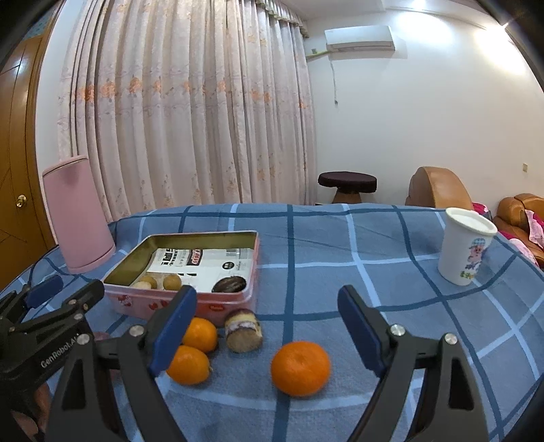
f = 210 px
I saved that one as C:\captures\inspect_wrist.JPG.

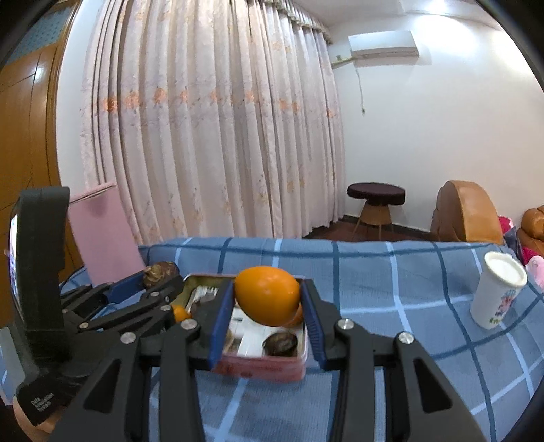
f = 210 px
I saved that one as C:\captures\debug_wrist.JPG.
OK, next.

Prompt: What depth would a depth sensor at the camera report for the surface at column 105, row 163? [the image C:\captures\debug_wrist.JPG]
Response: 69.2 centimetres

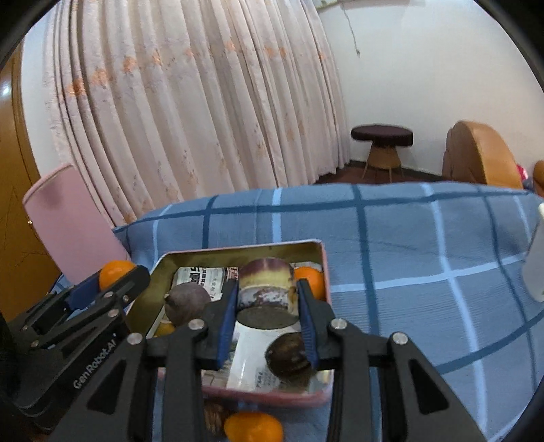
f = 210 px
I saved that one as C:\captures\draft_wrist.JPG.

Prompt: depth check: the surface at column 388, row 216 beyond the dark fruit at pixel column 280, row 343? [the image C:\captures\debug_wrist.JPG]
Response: yes

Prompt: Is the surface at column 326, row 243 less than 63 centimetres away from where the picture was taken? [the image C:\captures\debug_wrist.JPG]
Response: yes

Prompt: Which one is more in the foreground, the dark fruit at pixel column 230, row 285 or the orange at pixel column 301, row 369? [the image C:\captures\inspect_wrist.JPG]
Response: the orange

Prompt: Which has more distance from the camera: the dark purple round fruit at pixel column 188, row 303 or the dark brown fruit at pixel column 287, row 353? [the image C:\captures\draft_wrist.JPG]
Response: the dark purple round fruit

